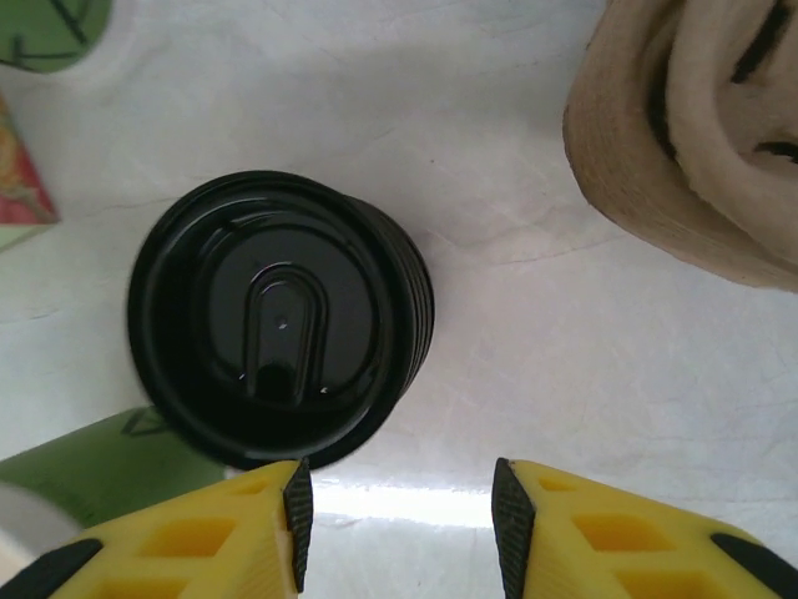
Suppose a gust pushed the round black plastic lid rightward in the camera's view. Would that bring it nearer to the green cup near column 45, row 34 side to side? no
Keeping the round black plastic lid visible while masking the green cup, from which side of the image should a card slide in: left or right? left
